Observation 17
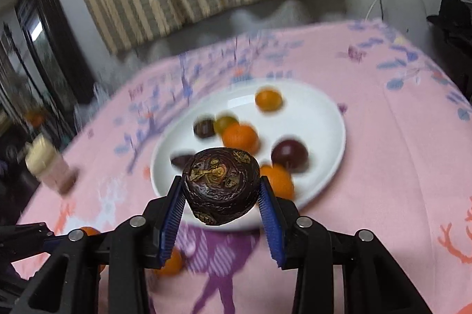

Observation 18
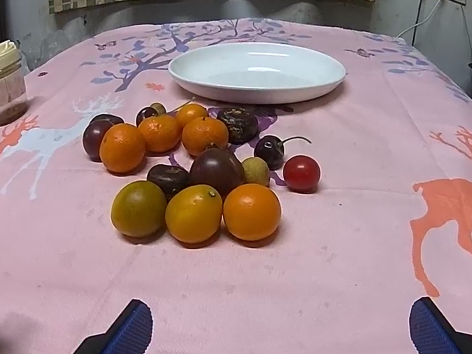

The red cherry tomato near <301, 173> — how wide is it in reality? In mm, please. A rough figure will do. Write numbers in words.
Thirty millimetres.
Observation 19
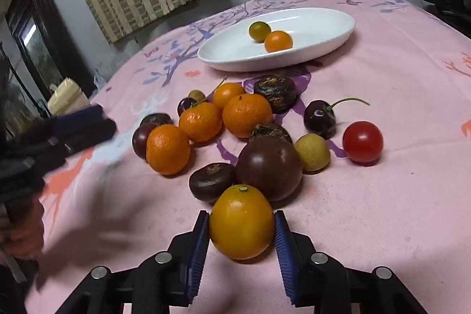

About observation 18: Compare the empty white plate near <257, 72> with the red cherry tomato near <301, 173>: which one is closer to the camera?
The red cherry tomato.
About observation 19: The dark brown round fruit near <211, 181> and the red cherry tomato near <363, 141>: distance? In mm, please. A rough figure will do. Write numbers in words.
One hundred two millimetres.
